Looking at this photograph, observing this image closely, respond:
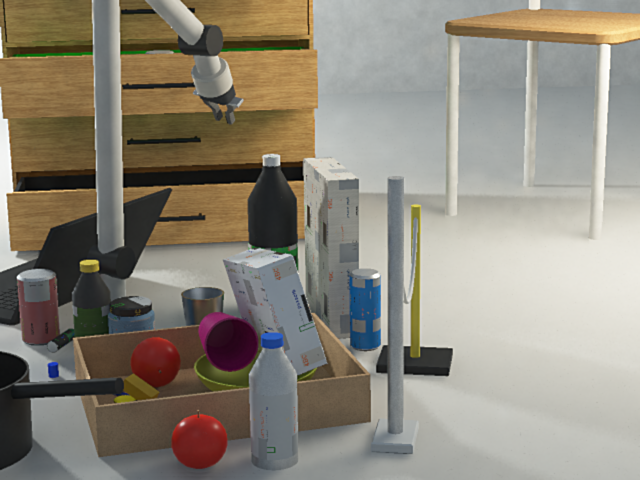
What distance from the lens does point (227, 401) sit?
183.4 centimetres

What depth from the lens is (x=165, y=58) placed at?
277.6 cm

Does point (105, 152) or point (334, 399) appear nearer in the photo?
point (334, 399)

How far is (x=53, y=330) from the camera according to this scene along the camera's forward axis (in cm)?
225.1

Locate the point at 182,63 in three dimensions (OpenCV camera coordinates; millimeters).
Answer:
(-296, -380, 2783)

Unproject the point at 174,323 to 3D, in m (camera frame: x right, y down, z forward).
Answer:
(-0.265, 0.152, 2.354)

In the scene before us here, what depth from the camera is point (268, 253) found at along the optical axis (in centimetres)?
196.5

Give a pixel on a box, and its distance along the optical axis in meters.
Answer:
(276, 304), 1.878 meters

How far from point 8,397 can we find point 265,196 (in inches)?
25.88

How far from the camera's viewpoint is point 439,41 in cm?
495.7

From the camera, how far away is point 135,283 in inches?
102.25

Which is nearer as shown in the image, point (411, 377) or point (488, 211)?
point (411, 377)

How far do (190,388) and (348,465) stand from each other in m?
0.37

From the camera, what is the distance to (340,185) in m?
2.19

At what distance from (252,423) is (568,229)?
1.40m

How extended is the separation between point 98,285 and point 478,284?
0.81m

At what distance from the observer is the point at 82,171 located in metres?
3.29

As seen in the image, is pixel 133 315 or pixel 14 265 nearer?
pixel 133 315

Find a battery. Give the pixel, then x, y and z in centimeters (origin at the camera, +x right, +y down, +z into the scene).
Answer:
(61,340), at (-44.5, 17.3, 222.2)
